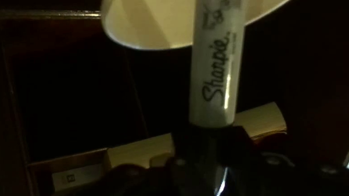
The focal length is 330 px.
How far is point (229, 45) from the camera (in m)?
0.138
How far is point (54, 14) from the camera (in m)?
0.312
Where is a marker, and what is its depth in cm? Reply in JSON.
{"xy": [218, 44], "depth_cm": 13.8}
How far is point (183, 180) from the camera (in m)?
0.110
